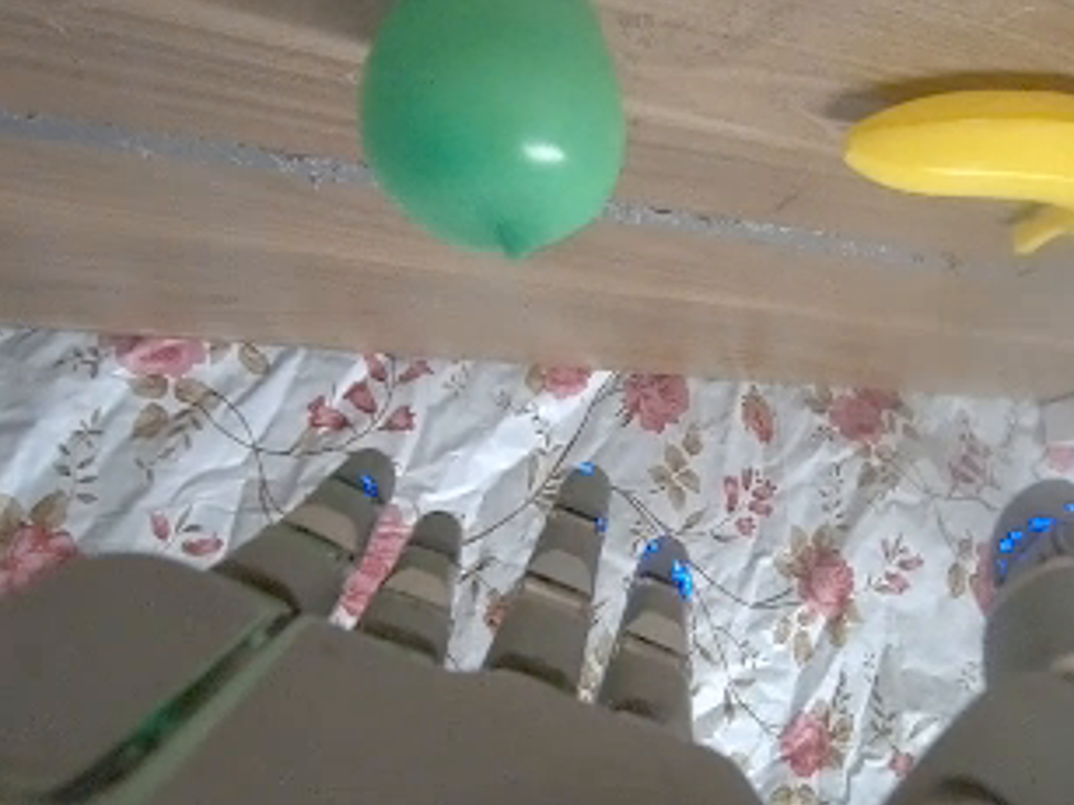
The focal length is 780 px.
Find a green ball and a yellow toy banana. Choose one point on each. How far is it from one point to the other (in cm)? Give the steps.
Green ball: at (488, 82), depth ≈ 18.8 cm
Yellow toy banana: at (1047, 148), depth ≈ 28.6 cm
Gap in the image plane ≈ 19.0 cm
Depth gap = 28.6 - 18.8 = 9.8 cm
Distance = √(gap in the image plane² + depth gap²) = √(19.0² + 9.8²) = 21.4 cm
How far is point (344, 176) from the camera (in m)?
0.33
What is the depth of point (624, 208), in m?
0.37
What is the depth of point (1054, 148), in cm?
28.7
